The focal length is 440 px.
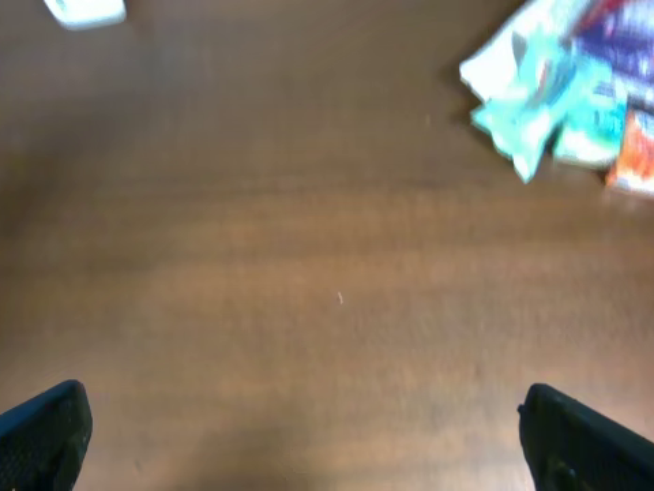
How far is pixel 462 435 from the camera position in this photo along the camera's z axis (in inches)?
14.55

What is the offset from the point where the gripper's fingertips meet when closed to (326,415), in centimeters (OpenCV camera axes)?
(0.5, 11.0, 28.2)

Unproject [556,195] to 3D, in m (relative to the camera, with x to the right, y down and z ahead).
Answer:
(0.224, -0.049, 0.444)

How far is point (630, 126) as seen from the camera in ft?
1.442

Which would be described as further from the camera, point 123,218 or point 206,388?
point 123,218

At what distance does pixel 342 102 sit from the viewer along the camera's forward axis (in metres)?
0.489

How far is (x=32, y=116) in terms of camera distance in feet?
1.624

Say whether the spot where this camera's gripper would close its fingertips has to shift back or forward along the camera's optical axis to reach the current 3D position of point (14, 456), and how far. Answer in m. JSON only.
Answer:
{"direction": "back", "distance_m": 0.026}

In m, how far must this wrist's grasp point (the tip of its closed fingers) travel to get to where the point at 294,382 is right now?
0.304

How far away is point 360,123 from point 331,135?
34 millimetres

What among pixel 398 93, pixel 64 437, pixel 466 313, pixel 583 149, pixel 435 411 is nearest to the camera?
pixel 64 437

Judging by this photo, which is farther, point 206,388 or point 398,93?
point 398,93

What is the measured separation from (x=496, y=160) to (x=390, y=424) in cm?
27.9

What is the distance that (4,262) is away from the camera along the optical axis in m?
0.431

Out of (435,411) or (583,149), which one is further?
(583,149)

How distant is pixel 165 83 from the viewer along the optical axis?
1.658 ft

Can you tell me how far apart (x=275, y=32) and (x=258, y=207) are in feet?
0.771

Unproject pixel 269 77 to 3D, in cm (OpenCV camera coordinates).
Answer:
(-6.7, -19.4, 50.4)

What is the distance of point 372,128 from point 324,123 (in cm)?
5.2

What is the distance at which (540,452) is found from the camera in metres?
0.090

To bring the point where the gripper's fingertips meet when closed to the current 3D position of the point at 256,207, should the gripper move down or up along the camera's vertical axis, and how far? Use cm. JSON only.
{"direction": "up", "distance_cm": 7.3}

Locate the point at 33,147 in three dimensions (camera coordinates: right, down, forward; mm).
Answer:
(-333, -110, 479)

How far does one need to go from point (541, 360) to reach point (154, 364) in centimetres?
34.1

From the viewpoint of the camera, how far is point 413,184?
1.481ft

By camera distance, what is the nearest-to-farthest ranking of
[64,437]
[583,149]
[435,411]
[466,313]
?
1. [64,437]
2. [435,411]
3. [466,313]
4. [583,149]

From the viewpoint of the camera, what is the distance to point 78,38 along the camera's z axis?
1.757ft

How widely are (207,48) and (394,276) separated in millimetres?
352
